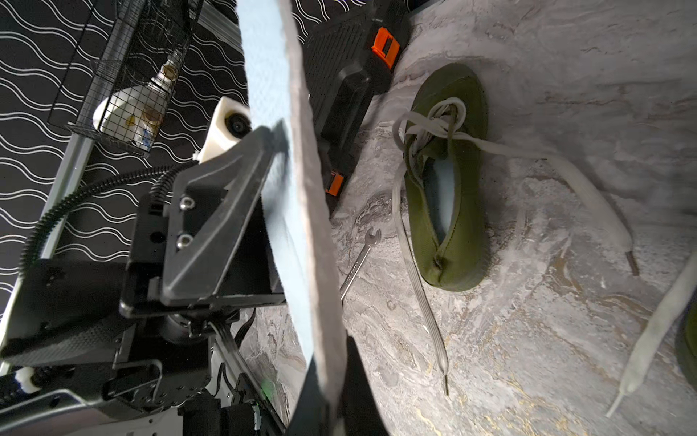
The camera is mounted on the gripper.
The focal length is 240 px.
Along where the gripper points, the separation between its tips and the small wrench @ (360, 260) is 245 millimeters.
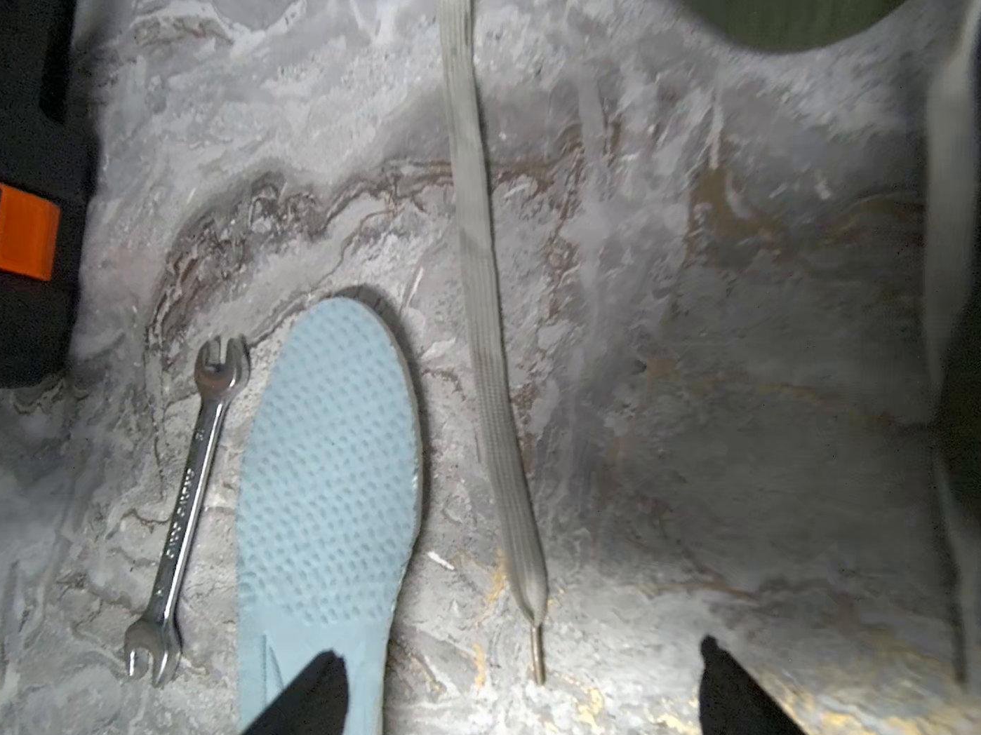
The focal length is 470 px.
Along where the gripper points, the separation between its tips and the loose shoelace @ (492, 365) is 91 millimeters.
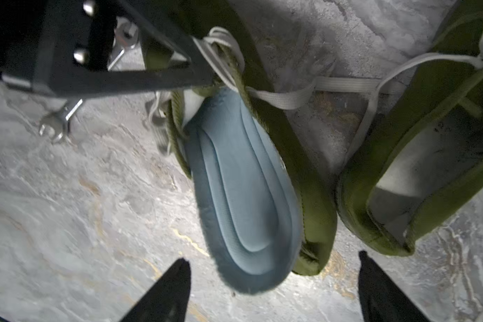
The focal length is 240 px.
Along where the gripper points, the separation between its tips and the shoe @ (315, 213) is 74 millimeters.
